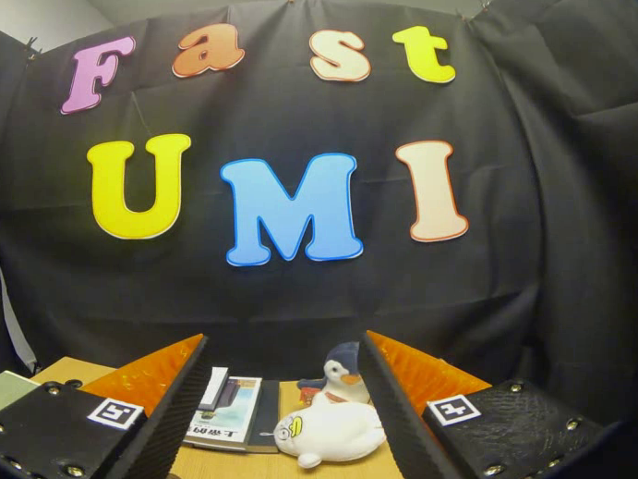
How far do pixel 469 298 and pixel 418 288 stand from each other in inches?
6.44

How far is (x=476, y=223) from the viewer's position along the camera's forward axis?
0.773 m

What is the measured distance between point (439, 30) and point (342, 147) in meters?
0.713

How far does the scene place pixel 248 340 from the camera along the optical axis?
0.771 meters

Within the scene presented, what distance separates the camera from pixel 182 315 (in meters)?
0.752

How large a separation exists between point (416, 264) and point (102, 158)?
96.3 centimetres

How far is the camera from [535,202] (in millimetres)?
771

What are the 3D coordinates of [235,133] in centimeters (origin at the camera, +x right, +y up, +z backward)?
(-21.8, 32.3, -74.1)

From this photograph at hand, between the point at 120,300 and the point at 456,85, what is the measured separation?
1274mm

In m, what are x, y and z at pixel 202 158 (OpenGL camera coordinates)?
(-0.308, 0.246, -0.739)

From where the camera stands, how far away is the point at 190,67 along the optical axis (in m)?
0.733

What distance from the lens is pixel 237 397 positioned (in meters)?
0.527

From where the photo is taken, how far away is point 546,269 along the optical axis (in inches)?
27.59

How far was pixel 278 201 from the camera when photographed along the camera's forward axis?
74.7 cm

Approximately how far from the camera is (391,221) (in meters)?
0.766

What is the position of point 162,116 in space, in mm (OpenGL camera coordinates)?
(-448, 408, -727)

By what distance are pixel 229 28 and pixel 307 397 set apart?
120.3 cm

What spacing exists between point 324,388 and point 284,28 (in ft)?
3.703
